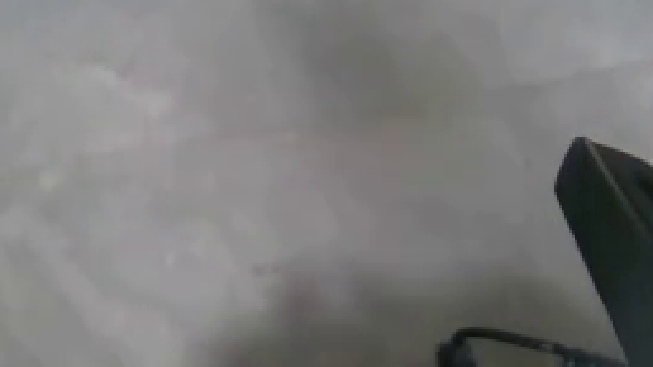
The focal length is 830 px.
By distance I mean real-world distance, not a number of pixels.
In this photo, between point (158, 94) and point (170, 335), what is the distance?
0.226m

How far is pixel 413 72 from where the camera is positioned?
0.795 metres

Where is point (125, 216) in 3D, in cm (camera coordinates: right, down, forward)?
(-18.7, 3.0, 74.0)

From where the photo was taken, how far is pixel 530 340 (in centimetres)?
73.5

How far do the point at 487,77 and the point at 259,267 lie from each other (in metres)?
0.276

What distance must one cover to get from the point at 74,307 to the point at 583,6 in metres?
0.549

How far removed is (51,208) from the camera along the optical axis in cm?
73.5

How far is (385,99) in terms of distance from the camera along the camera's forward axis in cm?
78.6

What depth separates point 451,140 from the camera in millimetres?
781

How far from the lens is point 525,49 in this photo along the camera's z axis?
808 millimetres

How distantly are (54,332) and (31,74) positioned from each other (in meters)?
0.248

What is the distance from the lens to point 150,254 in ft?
2.407

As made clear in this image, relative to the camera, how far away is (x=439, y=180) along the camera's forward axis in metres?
0.771

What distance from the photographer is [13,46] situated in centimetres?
76.5

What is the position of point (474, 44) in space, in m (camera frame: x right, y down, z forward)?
(0.132, -0.129, 0.805)

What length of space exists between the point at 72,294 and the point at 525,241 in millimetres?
407

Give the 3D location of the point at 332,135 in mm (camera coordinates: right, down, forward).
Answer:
(1, -44, 774)

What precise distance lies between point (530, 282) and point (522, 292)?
0.037ft
